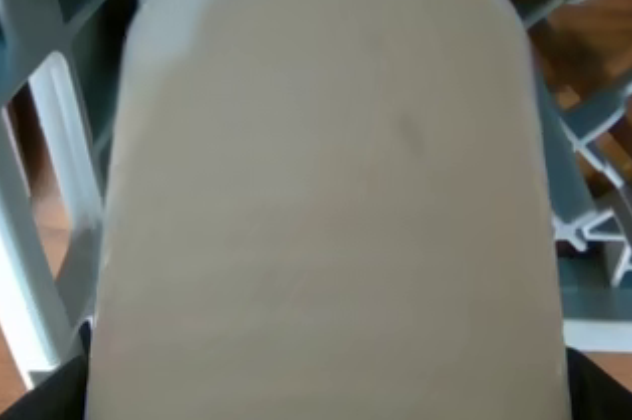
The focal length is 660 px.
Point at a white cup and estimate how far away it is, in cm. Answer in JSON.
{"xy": [329, 214], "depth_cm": 7.7}
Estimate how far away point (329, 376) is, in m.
0.071
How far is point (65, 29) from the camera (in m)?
0.139
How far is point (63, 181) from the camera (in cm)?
15.7
